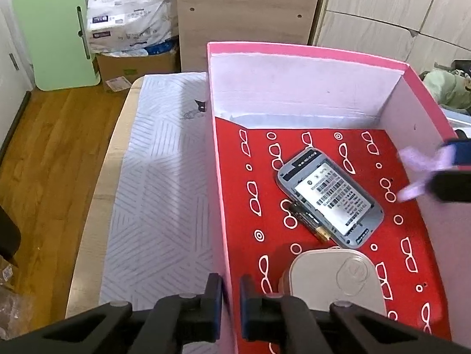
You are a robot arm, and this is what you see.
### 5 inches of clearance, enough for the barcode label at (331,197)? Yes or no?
yes

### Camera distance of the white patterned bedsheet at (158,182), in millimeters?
roughly 300 millimeters

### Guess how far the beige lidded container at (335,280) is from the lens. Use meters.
roughly 0.198 meters

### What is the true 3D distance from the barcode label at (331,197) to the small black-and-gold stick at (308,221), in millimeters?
roughly 32 millimeters

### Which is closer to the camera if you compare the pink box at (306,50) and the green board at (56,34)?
the pink box

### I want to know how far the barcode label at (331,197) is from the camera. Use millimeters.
roughly 272 millimeters

